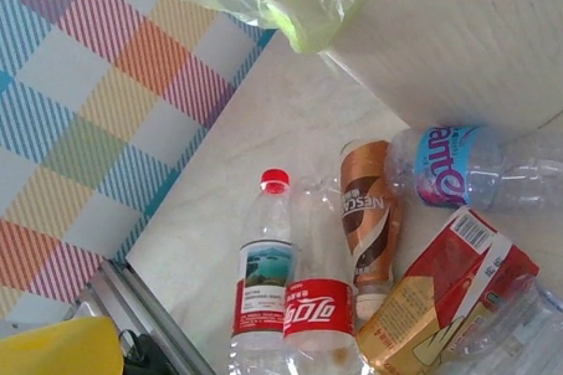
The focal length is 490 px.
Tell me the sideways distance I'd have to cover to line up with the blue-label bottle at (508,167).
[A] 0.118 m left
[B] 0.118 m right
B
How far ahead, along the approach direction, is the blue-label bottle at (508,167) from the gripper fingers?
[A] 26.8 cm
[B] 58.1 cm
A
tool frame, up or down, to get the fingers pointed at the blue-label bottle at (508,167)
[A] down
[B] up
A
